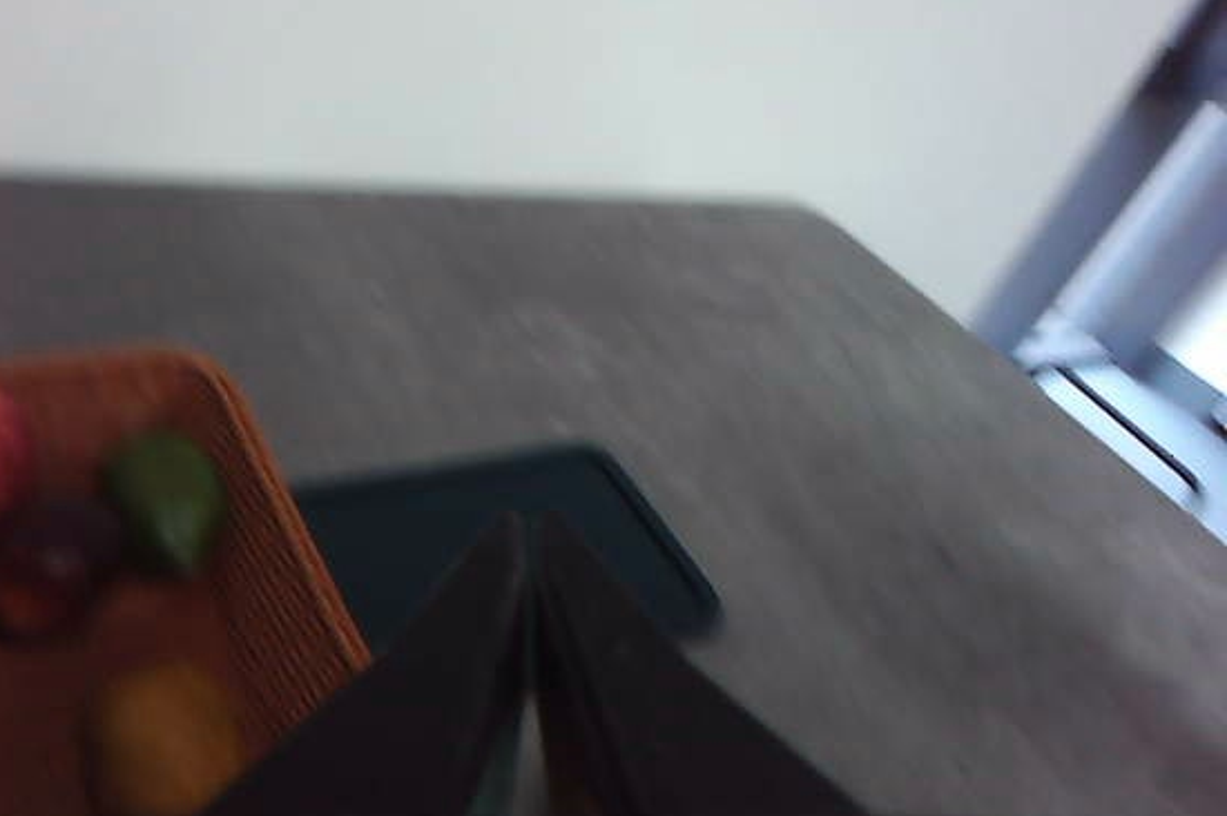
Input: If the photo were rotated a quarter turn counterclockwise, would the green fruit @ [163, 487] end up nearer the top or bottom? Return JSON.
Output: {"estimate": "bottom"}
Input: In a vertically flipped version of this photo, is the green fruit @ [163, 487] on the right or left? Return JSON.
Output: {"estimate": "left"}
